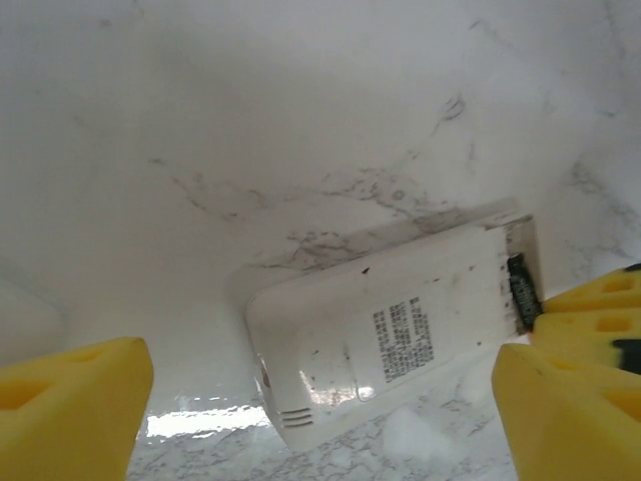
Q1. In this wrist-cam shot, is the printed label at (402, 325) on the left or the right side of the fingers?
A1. right

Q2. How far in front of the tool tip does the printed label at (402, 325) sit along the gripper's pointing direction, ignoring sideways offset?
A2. 3 cm

